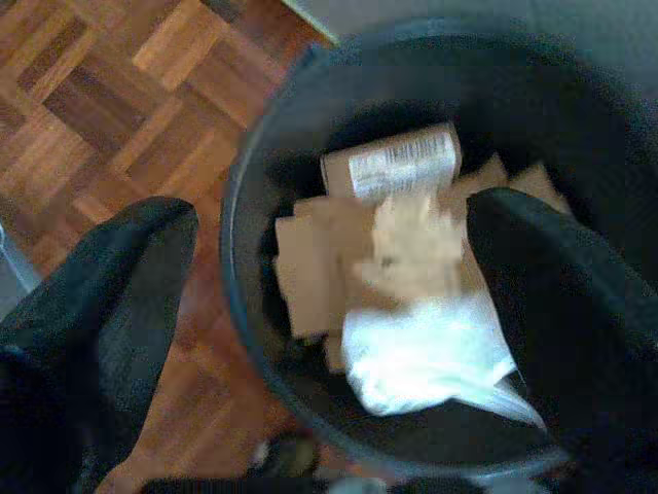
The overall length of the barcode label at (397, 166) works out to 90mm.
Measured across, the barcode label at (397, 166) comes to 40mm.
Looking at the crumpled white wad at (421, 356) and the barcode label at (397, 166), the one further back is the barcode label.
